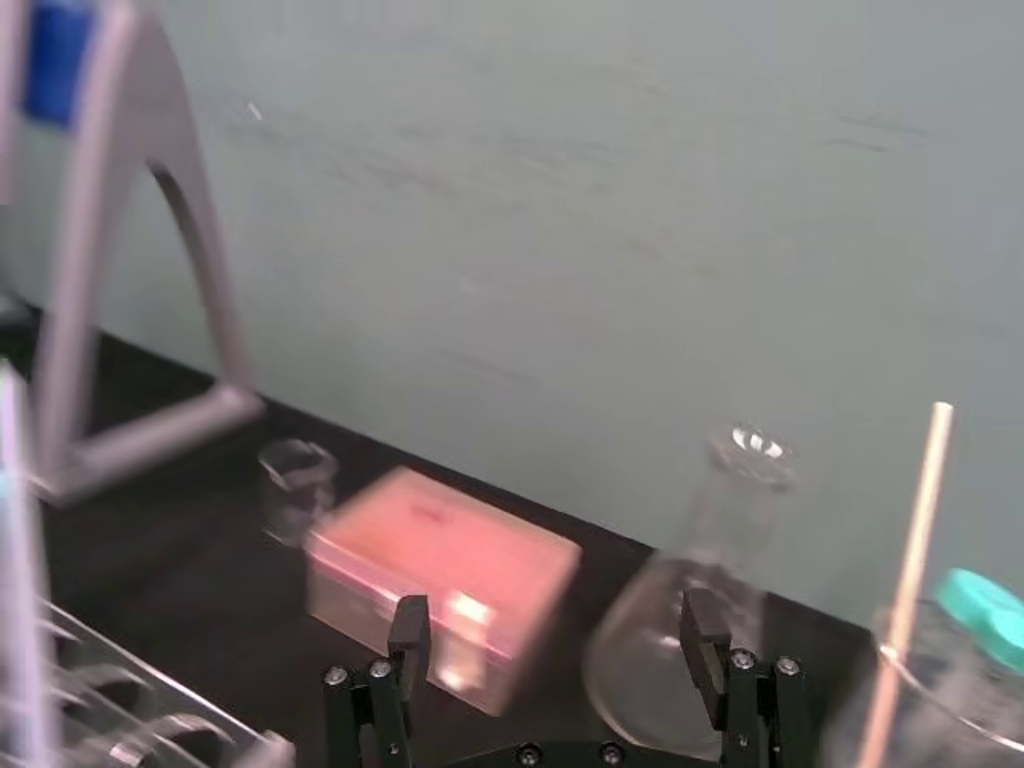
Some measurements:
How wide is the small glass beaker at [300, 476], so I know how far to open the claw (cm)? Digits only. 3.9
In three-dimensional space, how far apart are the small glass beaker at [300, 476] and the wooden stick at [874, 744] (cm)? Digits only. 32.3
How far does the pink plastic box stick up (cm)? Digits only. 5.4
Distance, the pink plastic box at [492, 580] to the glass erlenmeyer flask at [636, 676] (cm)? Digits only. 8.6
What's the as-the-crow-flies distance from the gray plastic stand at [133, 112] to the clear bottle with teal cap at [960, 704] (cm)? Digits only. 48.4
